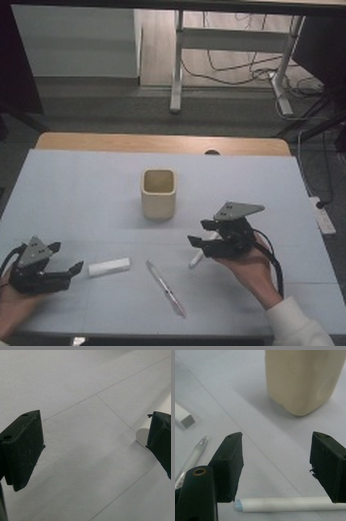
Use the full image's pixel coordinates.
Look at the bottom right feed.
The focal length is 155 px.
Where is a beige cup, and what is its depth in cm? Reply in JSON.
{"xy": [304, 378], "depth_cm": 16.6}
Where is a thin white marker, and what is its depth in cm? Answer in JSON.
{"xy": [282, 505], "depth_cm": 15.7}
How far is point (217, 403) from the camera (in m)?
0.256
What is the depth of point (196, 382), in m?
0.293
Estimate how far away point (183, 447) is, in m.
0.209
